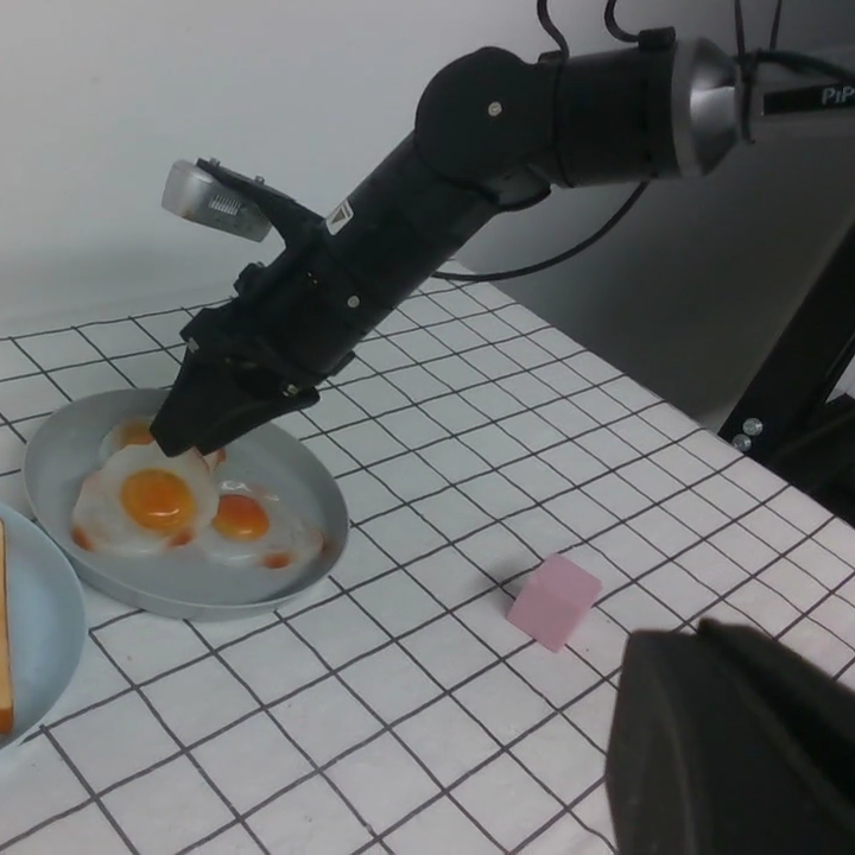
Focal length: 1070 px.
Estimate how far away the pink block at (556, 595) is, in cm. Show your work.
Real span ≈ 5.2 cm
Opposite edges: (530, 634), (578, 566)
Apparent span = √((578 − 530)² + (634 − 566)²) = 83 px
Distance from the camera = focal length × real span / apparent span = 1070 × 5.2 / 83 = 67.0 cm
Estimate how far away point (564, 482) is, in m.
0.817
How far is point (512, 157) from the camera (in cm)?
45.5
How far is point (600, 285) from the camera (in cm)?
146.6
